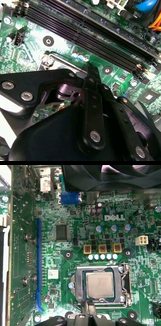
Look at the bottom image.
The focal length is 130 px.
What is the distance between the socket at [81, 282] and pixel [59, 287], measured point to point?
roughly 1.1 inches
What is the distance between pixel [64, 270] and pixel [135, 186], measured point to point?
roughly 4.7 inches
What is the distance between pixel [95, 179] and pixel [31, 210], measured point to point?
roughly 2.9 inches
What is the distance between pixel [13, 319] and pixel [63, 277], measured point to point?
roughly 3.1 inches
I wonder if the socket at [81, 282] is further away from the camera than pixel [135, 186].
yes
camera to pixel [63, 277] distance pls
roughly 6.5 inches
